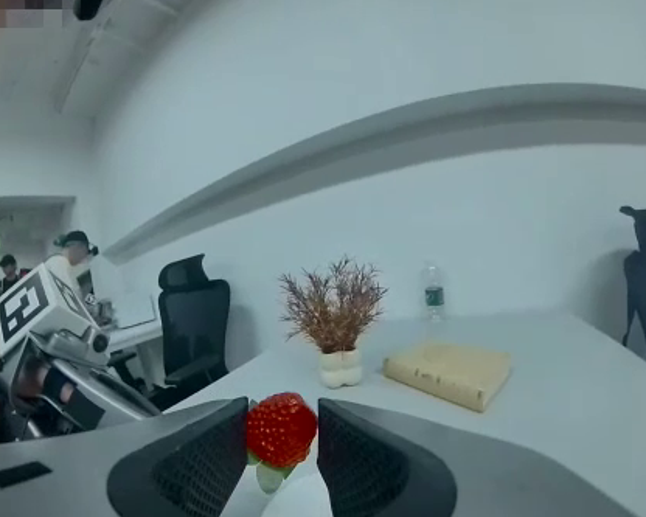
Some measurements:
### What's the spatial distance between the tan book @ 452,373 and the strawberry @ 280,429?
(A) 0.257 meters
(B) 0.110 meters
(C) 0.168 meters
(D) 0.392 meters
D

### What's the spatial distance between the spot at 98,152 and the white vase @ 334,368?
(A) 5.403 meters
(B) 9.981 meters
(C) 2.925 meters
C

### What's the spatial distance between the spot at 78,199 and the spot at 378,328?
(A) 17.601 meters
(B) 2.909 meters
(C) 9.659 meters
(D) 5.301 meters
B

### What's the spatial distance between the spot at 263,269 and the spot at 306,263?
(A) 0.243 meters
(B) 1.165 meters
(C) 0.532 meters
A

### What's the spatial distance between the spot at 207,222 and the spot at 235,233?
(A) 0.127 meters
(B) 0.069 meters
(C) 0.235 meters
C

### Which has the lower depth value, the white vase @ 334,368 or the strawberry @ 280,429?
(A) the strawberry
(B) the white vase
A

